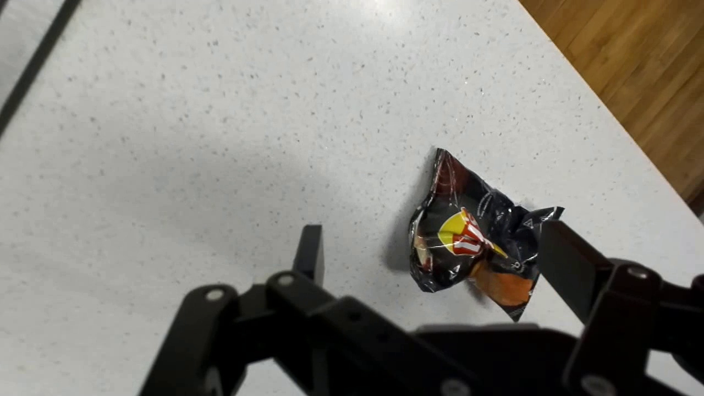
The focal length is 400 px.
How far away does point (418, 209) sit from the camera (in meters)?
0.368

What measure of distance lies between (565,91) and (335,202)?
0.235 m

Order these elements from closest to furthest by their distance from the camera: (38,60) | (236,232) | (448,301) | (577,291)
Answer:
(577,291) → (38,60) → (236,232) → (448,301)

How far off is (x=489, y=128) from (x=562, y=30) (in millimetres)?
961

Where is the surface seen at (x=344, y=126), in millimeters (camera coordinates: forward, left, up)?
(327, 9, 59)

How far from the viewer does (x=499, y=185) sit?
392 mm

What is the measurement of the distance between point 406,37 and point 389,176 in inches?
4.50

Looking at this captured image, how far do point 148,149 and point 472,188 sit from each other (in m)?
0.269

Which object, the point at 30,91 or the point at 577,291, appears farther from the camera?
the point at 30,91

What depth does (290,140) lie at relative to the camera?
31.9 centimetres

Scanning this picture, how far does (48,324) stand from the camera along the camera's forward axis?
31.6 centimetres

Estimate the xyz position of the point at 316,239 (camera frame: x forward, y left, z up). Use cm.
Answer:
(14.3, 1.4, -1.4)

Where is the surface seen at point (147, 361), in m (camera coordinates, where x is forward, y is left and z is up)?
(0.352, 0.181, -0.142)

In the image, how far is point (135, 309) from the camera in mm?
331

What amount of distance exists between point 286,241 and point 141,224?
113 mm

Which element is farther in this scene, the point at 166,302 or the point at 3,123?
the point at 166,302

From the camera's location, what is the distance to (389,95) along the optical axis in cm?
32.8

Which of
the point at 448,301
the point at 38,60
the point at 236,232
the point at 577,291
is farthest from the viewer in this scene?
the point at 448,301

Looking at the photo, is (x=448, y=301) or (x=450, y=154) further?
(x=448, y=301)

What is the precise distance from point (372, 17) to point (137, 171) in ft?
0.677

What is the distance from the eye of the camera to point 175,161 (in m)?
0.297

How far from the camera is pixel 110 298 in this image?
32.2cm

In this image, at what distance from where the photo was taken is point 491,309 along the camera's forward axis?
0.454 meters
